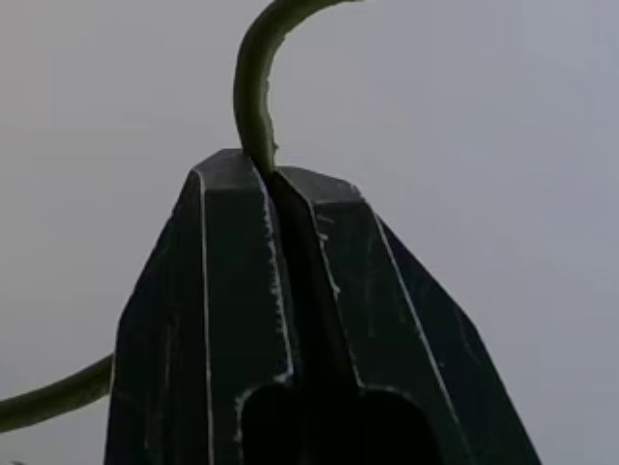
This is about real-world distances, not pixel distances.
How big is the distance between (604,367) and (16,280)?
1.724 feet

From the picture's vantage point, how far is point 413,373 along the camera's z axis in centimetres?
6.4

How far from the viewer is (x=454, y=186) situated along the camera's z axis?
67.6cm

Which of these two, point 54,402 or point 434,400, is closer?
point 434,400

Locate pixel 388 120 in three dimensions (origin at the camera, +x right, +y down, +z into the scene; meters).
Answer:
(0.066, -0.096, 0.652)

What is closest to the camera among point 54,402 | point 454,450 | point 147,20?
point 454,450

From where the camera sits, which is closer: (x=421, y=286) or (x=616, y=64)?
(x=421, y=286)

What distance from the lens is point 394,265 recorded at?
0.239 feet

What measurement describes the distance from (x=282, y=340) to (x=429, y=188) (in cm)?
62.0

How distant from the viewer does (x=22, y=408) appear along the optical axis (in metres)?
0.10

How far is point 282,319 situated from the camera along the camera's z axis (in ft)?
0.21

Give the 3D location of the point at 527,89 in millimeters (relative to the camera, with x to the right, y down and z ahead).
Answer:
(185, -123, 669)

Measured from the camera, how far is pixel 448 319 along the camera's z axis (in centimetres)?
7.0

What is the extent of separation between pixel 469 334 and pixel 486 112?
0.62m

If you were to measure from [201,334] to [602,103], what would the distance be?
68.6cm

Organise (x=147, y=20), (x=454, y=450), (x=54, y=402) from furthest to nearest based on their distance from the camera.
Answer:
1. (x=147, y=20)
2. (x=54, y=402)
3. (x=454, y=450)

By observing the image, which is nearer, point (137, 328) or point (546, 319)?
point (137, 328)

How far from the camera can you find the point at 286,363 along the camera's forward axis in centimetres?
6.1

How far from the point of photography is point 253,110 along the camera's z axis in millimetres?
91

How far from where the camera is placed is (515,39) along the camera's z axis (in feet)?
2.15

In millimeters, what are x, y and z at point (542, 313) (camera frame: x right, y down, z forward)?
(202, 69, 713)

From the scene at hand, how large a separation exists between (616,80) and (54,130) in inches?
19.02

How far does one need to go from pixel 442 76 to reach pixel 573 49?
11.8 centimetres
